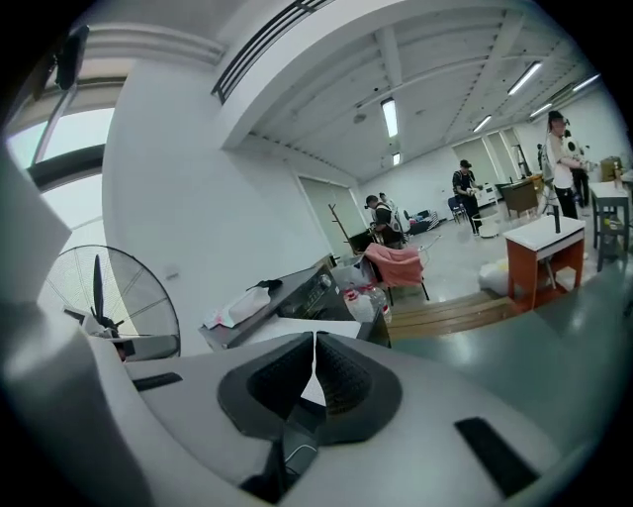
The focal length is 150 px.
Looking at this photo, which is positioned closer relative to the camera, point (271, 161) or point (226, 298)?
point (226, 298)

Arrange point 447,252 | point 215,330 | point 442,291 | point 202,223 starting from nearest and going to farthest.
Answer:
point 215,330 → point 202,223 → point 442,291 → point 447,252

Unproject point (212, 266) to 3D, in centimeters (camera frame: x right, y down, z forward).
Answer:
(-79.9, 7.8, 100.1)

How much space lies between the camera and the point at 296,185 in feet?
7.364

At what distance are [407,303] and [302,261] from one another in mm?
1513

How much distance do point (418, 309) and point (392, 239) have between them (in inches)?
51.20

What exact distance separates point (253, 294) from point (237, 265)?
0.796 metres

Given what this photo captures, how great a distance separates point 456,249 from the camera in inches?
94.26

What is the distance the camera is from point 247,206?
4.624 ft

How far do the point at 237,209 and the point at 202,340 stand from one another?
114.4 cm

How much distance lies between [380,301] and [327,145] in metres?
2.887

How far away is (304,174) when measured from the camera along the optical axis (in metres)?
2.649

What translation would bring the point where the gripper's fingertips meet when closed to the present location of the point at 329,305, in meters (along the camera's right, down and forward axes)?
(0.067, 0.183, 0.595)

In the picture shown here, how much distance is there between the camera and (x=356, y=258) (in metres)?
2.019

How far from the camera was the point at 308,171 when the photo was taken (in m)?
2.797

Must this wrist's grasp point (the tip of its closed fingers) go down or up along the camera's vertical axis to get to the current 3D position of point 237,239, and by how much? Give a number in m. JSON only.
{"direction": "up", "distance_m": 0.209}

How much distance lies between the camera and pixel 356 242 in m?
2.697

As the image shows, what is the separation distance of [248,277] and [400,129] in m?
4.092

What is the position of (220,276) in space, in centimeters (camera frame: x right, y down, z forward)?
(-75.0, 15.5, 103.1)

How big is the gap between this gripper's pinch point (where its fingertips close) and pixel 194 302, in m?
1.139

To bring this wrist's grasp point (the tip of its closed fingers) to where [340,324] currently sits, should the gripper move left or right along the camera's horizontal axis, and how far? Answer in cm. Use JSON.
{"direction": "right", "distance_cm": 6.7}

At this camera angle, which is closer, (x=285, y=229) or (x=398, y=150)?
(x=285, y=229)

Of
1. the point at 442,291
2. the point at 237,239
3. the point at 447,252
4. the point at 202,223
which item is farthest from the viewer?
the point at 447,252

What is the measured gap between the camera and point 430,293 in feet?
5.614

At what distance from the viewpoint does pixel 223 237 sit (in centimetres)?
112.8

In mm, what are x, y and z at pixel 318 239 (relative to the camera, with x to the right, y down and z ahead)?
(25, -270, 2299)

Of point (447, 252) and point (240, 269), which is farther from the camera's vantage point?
point (447, 252)
